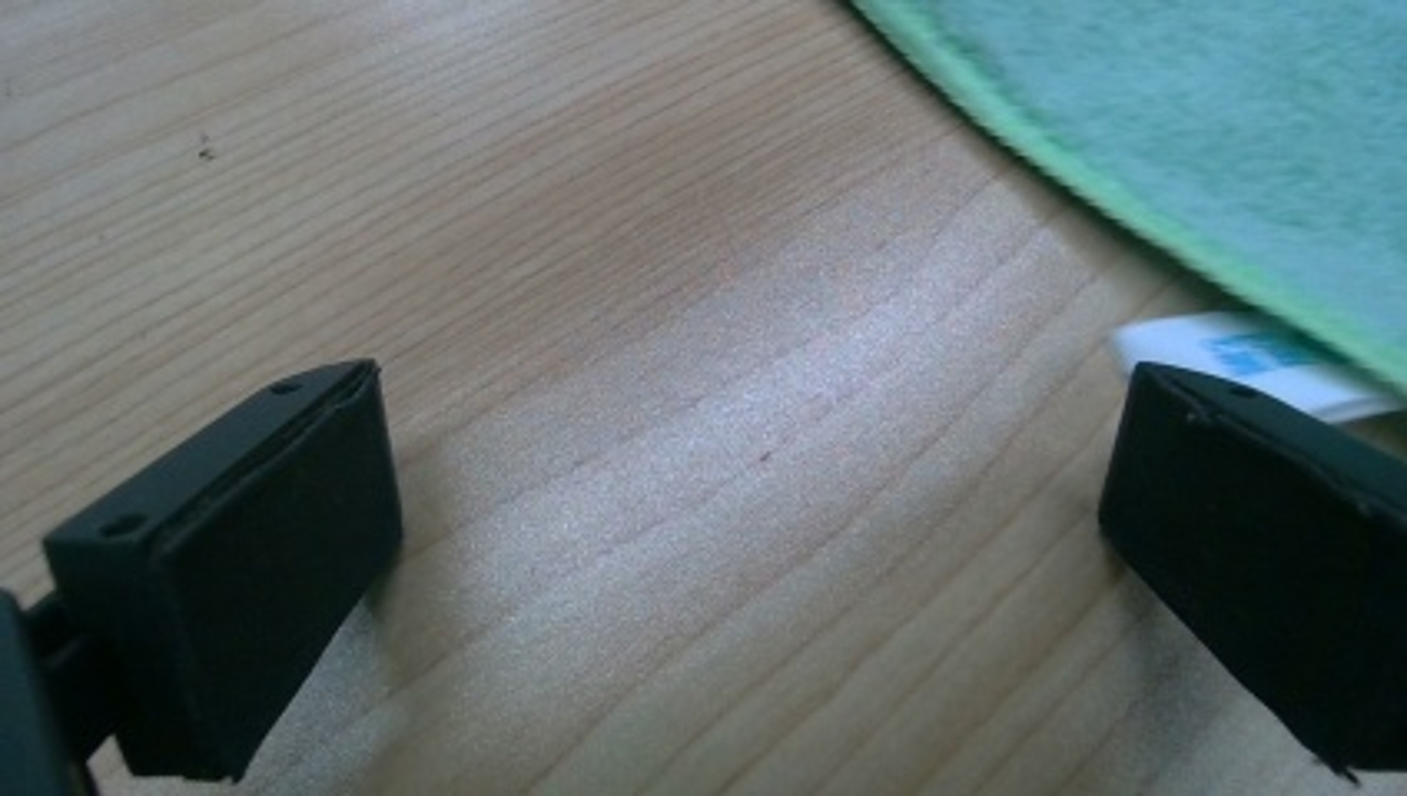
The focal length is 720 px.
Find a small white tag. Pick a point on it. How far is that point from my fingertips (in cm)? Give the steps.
Where the fingertips would meet: at (769, 439), depth ≈ 11.2 cm
Small white tag: at (1265, 359), depth ≈ 10.0 cm
Ahead = object depth - fingertip depth = 10.0 - 11.2 = -1.2 cm
Right of the fingertips ≈ 6.9 cm
Down from the fingertips ≈ -1.2 cm
Total distance = √(ahead² + right² + down²) = √((-1.2)² + 6.9² + (-1.2)²) = 7.1 cm
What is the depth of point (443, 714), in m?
0.09
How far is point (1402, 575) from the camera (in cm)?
5.5
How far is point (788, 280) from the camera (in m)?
0.11
